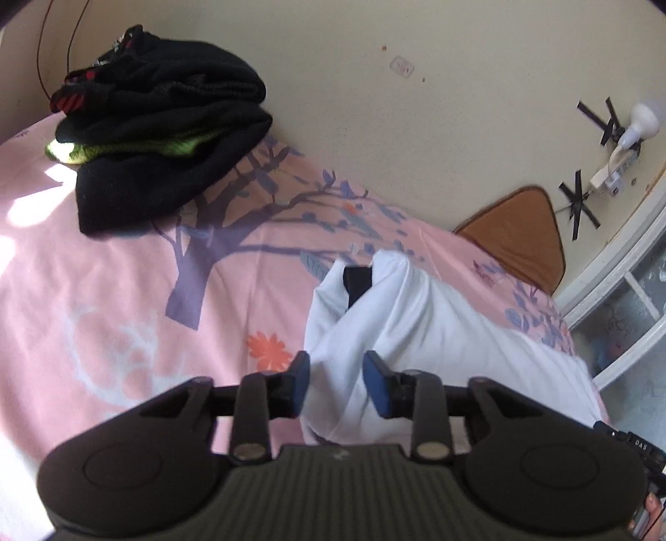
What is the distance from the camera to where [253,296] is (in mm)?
216

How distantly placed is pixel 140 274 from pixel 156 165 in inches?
3.68

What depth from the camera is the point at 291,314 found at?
0.739ft

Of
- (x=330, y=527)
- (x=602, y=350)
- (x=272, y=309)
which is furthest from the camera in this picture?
(x=602, y=350)

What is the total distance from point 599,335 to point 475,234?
544 millimetres

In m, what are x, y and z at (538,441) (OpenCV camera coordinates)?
(0.046, 0.036, 0.054)

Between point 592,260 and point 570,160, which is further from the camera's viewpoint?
point 592,260

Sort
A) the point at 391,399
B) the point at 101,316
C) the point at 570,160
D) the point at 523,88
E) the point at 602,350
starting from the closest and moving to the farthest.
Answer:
the point at 391,399, the point at 101,316, the point at 523,88, the point at 570,160, the point at 602,350

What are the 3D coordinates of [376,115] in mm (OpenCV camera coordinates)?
(55, -260, 427)

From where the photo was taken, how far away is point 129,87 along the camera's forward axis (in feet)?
0.55

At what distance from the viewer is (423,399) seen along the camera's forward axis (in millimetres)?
82

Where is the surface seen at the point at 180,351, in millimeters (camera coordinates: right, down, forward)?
(-91, 38, 156)

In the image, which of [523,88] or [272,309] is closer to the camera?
[272,309]

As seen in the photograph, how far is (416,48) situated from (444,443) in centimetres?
49.0

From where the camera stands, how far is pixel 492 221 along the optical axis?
56.4 cm

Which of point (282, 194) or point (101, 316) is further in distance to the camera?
point (282, 194)

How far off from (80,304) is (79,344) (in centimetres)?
2.8

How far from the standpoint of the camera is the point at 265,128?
0.23 m

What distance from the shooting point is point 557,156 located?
474 mm

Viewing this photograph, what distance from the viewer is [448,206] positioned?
0.55 m

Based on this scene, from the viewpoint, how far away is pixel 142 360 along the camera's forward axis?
139 millimetres

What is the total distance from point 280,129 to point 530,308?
0.56 meters

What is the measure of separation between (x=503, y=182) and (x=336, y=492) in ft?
2.00
